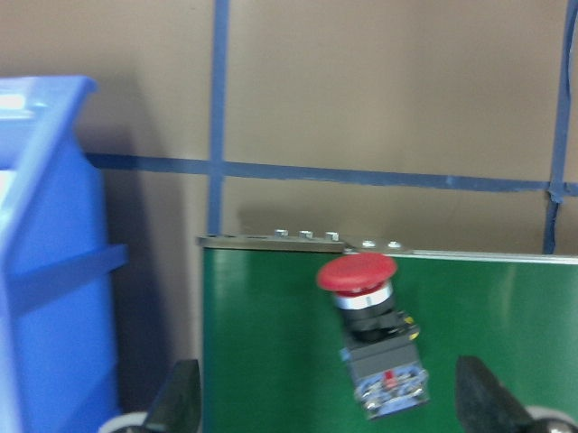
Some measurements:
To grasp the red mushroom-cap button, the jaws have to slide right.
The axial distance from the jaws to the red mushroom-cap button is 2.8 inches.
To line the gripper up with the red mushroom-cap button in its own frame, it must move 0.8 inches up.
